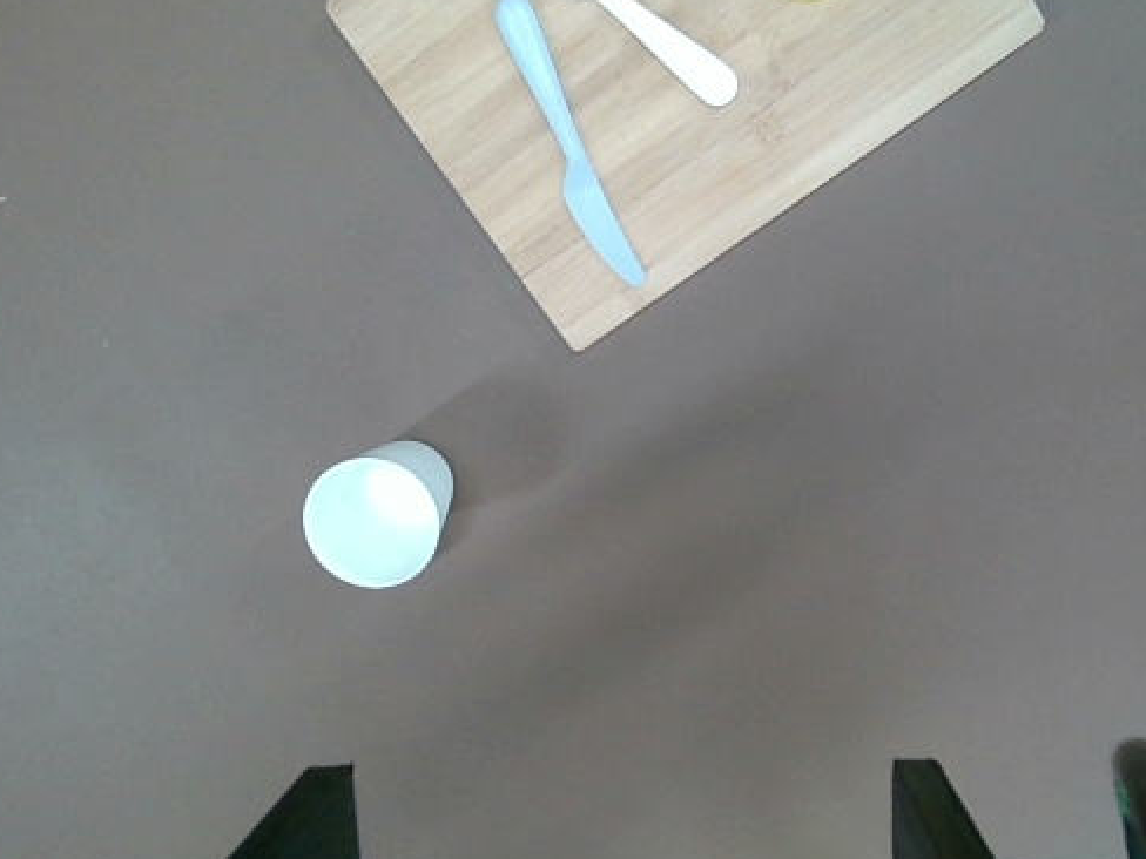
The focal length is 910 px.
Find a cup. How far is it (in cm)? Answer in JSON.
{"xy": [374, 512], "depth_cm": 51.3}
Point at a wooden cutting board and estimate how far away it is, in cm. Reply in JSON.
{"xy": [837, 71], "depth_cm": 51.4}
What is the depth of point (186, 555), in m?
0.59
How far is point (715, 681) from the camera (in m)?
0.62
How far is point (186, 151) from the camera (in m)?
0.53
